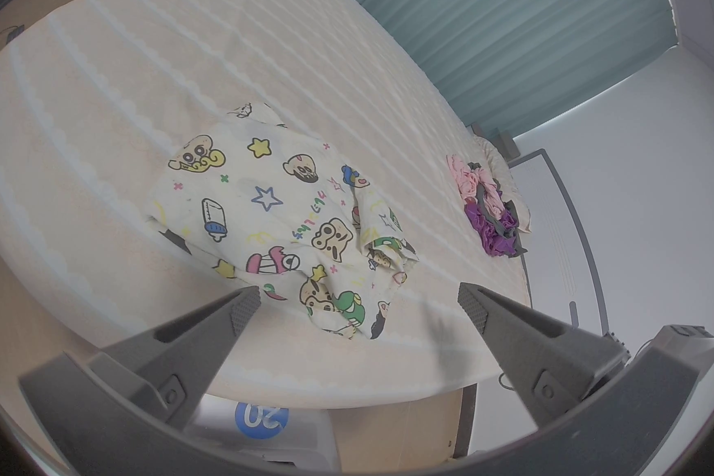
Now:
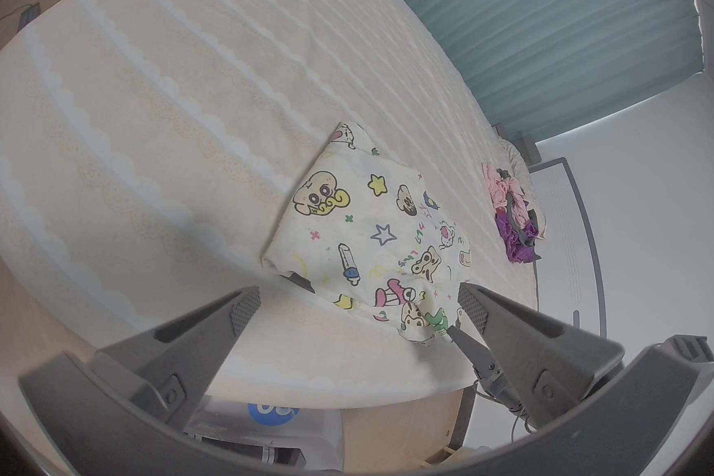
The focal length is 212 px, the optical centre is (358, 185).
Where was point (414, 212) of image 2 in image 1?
[312, 180]
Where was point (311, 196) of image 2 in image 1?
[185, 155]
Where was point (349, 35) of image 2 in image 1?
[282, 34]
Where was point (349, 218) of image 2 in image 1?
[225, 178]
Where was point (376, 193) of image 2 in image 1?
[257, 155]
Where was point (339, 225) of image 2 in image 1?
[212, 183]
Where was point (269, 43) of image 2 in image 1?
[191, 43]
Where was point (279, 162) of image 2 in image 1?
[177, 135]
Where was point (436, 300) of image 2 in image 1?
[336, 278]
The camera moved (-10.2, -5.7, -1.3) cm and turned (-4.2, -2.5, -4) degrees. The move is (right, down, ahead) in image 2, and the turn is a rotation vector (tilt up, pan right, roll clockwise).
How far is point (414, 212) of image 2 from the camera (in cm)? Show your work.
Match in image 1: (312, 180)
Lens distortion: small
Without the rotation = (312, 180) rotated by (4.2, 2.5, 4) degrees = (322, 162)
Parallax in x = 322 - 414 = -92 px
Pixels from centre = 322 - 358 = -36 px
Depth = (focal length · move right - pixels from centre · move ahead) / parallax = (212 · (-10.2) - (-36) · (-1.3)) / (-92) = (-2162.4 - 46.8) / (-92) = -2209.2 / (-92) = 24.0 cm
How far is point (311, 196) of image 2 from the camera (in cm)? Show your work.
Match in image 1: (185, 155)
Lens distortion: too large to triangulate
Depth by eye ≈ 17.2 cm
